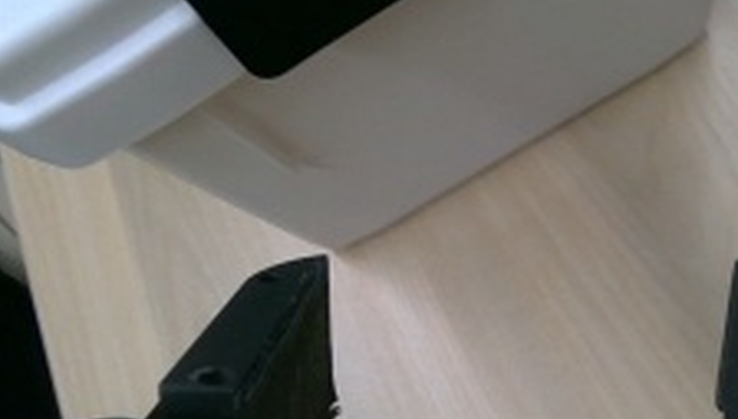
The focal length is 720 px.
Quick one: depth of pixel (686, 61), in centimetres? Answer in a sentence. In camera coordinates, pixel (686, 61) has a depth of 23.1 centimetres.
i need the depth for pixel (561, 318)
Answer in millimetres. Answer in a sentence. The distance between the lens and pixel (561, 318) is 222 millimetres.
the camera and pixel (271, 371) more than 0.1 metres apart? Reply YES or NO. NO
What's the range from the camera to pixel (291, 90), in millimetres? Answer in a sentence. Seen from the camera, pixel (291, 90) lies at a depth of 169 millimetres.
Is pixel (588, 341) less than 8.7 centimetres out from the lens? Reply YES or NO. NO
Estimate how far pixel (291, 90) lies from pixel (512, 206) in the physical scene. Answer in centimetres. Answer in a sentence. A straight line from pixel (512, 206) to pixel (291, 90) would be 10.1 centimetres long.
